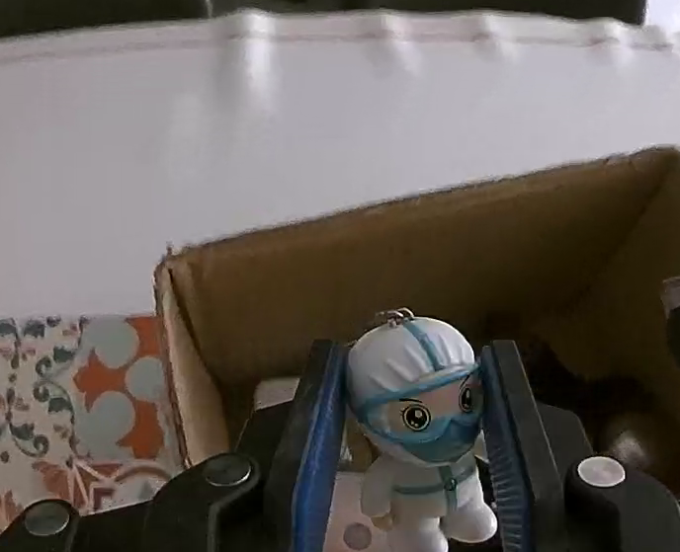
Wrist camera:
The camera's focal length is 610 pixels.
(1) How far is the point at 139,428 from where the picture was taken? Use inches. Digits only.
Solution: 13.2
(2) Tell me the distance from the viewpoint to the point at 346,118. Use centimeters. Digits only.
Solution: 46.5
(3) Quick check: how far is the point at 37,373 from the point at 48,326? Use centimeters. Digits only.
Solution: 3.3
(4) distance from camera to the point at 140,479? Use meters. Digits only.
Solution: 0.319
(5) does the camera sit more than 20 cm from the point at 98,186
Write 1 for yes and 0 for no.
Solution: 1
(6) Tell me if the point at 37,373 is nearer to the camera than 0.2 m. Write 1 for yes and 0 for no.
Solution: 0
